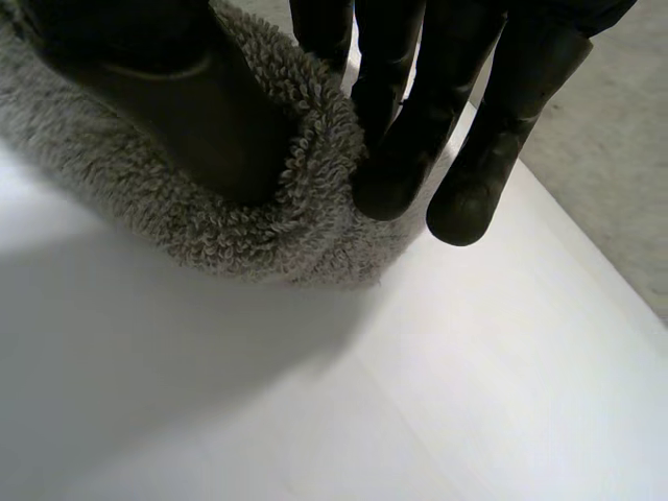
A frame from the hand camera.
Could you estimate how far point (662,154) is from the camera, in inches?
20.3 inches
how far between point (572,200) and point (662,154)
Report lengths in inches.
4.4 inches
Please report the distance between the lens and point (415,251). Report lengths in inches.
12.2 inches
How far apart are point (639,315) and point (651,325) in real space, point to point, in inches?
1.2 inches
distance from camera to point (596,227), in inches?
22.6 inches
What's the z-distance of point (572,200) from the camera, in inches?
23.0 inches
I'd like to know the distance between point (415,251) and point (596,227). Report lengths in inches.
16.1 inches
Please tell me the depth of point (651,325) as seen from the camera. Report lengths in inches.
20.6 inches
